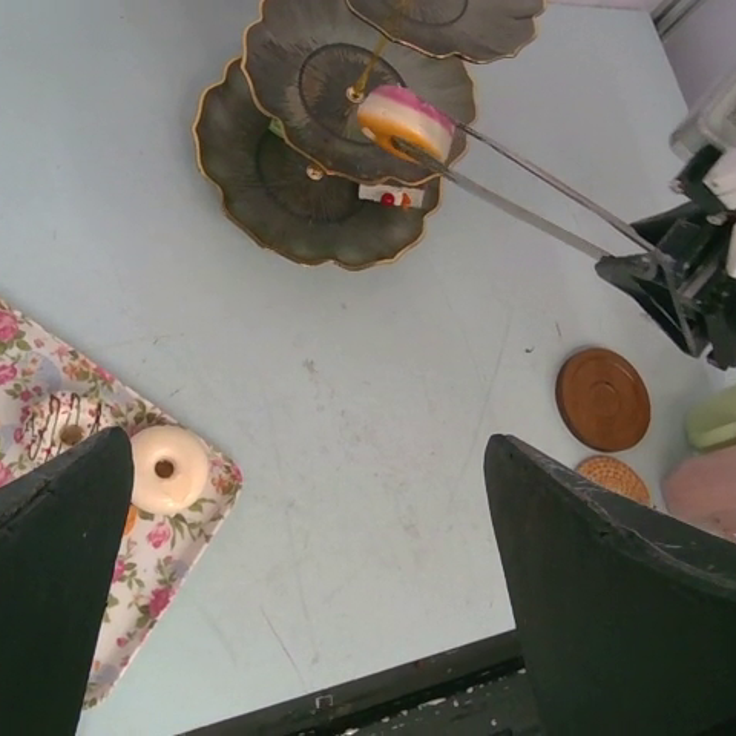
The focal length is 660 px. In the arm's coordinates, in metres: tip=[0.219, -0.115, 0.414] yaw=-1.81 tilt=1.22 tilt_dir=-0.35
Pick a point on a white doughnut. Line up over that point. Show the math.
White doughnut: at (170, 459)
Spot straight below the gripper: (163, 550)
Gap right in the picture: about -0.001 m
Gap up in the picture: about 0.068 m
Picture right, in the arm's axes = (cos(yaw), sin(yaw)) = (cos(-1.81), sin(-1.81)) = (-0.237, -0.972)
Picture up, in the arm's axes = (-sin(yaw), cos(yaw)) = (0.972, -0.237)
Move = gap right * picture right + gap up * picture up = -0.001 * (-0.237, -0.972) + 0.068 * (0.972, -0.237) = (0.066, -0.015) m
New position = tip + move = (0.219, -0.115) + (0.066, -0.015) = (0.285, -0.130) m
Distance to move = sqrt(0.066^2 + (-0.015)^2) = 0.068 m
Already lined up (within 0.02 m)? 0.068 >= 0.02, so no
